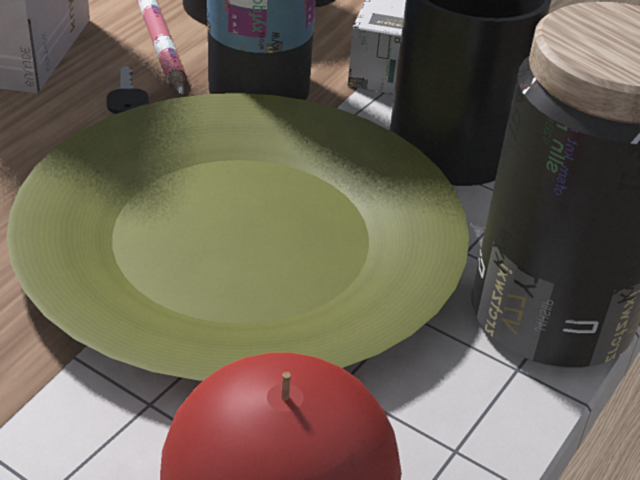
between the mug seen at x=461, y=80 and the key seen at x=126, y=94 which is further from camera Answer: The key.
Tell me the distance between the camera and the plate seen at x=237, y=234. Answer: 19.0 in.
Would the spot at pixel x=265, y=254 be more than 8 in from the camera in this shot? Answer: Yes.
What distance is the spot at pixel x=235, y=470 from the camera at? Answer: 11.8 in.
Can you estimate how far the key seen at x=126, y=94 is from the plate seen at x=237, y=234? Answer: 5.6 in.
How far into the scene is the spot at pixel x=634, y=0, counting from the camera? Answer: 107.0 in.
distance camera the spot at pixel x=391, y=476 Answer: 12.5 in.
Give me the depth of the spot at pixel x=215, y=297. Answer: 17.6 in.
